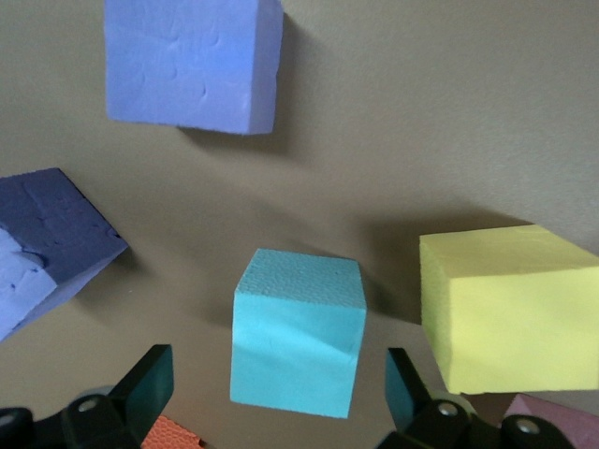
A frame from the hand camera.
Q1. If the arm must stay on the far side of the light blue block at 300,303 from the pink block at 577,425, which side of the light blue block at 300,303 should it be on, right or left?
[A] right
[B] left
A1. B

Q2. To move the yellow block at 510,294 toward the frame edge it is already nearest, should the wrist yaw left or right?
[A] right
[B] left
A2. B

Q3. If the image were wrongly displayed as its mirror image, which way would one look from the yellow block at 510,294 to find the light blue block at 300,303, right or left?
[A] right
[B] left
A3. A

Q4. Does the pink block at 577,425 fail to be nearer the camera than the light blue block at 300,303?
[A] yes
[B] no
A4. A

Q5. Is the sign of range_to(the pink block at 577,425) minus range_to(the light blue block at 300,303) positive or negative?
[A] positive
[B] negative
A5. A

